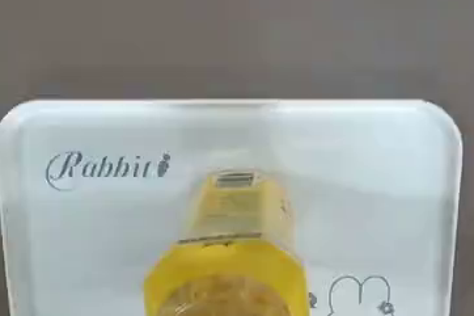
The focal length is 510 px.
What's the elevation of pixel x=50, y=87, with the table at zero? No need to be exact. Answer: Pixel x=50, y=87 is 0 cm above the table.
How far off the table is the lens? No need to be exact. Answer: The camera is 34 cm above the table.
